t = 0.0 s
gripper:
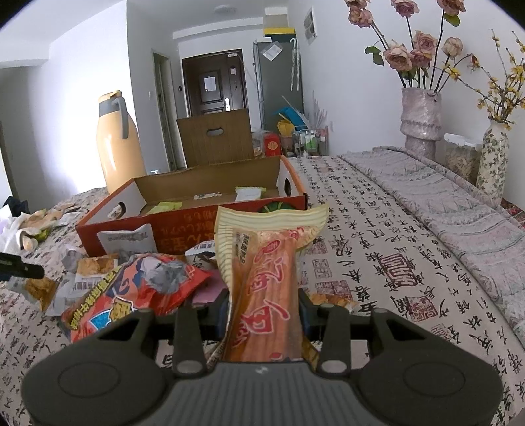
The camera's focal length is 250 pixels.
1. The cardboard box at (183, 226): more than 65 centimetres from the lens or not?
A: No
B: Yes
A
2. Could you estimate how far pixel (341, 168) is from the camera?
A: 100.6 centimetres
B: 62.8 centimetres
B
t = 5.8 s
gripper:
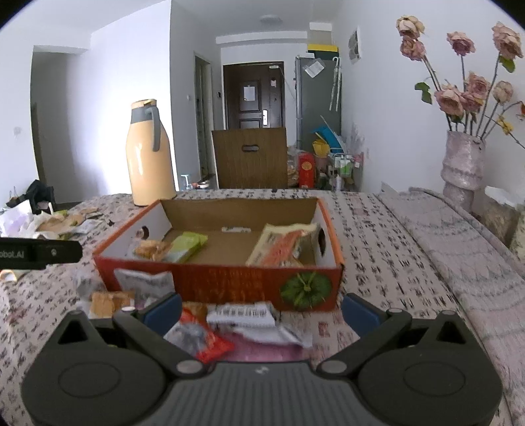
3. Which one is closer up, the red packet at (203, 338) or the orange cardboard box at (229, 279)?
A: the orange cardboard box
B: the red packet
B
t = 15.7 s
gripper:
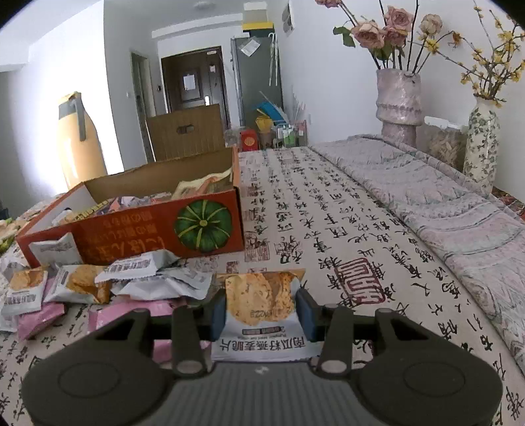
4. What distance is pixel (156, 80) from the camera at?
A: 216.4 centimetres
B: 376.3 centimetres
B
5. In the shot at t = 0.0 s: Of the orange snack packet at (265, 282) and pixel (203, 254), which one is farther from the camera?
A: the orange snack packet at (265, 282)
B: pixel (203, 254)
B
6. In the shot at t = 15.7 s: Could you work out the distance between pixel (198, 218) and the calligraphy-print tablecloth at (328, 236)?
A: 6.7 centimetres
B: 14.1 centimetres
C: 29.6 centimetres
B
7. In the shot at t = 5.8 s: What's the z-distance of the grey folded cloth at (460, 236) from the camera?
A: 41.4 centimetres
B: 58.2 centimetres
A
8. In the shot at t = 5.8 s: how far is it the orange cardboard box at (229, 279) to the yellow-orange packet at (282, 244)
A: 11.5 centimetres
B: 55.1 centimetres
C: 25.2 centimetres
A
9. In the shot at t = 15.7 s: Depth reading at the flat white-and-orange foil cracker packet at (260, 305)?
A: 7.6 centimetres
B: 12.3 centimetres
B
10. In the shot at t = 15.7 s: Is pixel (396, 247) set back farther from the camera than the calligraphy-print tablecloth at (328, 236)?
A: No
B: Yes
A
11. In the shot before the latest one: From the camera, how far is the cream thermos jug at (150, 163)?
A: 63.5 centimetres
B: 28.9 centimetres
A
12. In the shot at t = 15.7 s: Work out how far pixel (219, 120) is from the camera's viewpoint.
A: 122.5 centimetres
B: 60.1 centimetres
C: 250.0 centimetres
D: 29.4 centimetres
A
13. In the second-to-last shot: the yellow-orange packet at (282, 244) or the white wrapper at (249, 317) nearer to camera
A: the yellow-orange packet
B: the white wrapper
B
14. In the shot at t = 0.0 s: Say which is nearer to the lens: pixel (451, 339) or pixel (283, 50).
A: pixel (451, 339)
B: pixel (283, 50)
A
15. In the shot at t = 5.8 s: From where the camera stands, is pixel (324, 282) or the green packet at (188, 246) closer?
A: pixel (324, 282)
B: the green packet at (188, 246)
A
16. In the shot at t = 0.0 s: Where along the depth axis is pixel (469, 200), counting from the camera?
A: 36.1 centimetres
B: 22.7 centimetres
A
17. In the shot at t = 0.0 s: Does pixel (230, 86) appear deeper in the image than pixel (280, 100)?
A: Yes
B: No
A
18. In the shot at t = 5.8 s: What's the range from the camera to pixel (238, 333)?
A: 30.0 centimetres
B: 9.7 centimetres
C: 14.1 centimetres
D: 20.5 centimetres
D
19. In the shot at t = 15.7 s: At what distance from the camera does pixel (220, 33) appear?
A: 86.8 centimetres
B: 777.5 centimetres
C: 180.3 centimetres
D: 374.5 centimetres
D
